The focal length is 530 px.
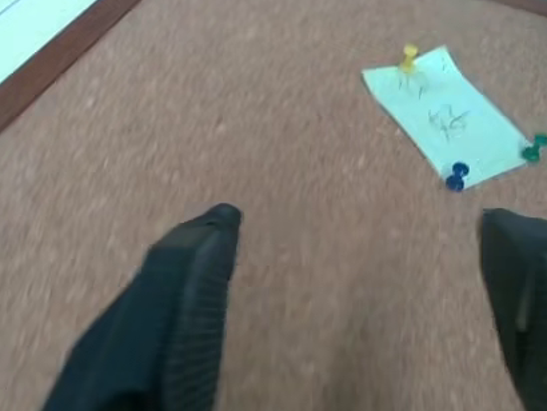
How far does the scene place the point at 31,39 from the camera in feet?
0.896

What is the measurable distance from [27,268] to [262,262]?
0.080 metres

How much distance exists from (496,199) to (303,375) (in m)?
0.108

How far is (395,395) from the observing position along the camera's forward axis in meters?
0.163

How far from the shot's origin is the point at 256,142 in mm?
223

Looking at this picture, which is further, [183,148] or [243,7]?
[243,7]

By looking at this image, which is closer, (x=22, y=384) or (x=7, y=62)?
(x=22, y=384)

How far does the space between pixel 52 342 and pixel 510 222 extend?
0.467 ft

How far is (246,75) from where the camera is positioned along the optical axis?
0.808ft

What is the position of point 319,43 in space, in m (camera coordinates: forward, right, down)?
(0.263, 0.023, -0.082)

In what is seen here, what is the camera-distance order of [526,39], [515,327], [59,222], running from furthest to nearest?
1. [526,39]
2. [59,222]
3. [515,327]

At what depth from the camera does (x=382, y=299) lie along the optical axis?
18.2 cm

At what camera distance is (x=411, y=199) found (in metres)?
0.208

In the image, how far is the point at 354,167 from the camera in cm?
21.6

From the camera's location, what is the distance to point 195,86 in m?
0.241

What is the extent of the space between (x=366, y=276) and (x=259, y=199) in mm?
51

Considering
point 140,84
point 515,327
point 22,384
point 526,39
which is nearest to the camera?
point 515,327

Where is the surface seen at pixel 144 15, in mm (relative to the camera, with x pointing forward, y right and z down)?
(270, -66, -97)

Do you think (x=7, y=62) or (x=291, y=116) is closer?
(x=291, y=116)

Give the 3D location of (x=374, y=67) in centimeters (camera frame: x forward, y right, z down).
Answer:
(25.4, 4.9, -6.8)

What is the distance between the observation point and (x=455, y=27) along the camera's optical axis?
0.277 meters

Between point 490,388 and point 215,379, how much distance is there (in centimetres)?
11.3

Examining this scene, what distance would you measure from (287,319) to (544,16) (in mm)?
240
